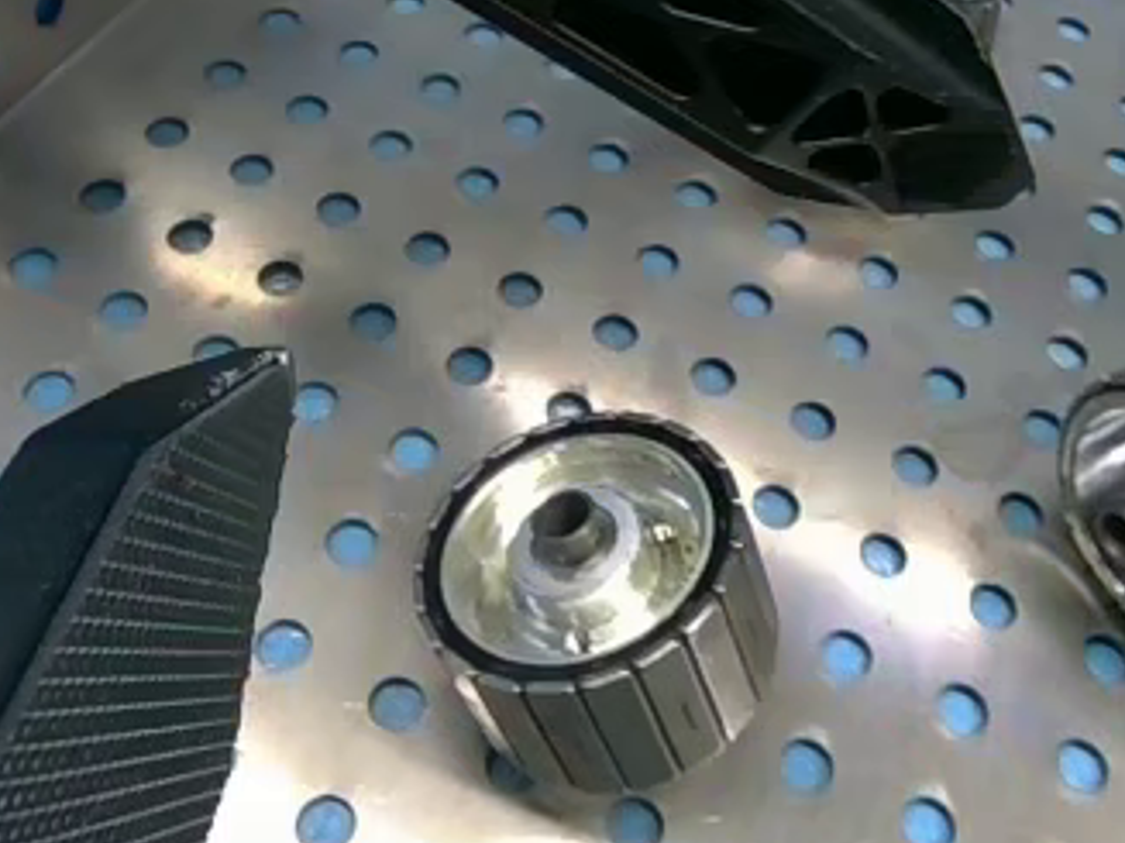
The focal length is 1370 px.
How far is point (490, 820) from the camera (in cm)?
16.2
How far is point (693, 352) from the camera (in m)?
0.210
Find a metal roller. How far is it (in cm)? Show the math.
Position in the image: (596, 603)
Endpoints: (518, 438), (691, 767)
Apparent size = √((691 - 518)² + (767 - 438)²) = 372 px
True size ≈ 4.3 cm
Distance from the camera = focal length · true size / apparent size = 1370 · 4.3 / 372 = 15.8 cm
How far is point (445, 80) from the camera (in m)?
0.240
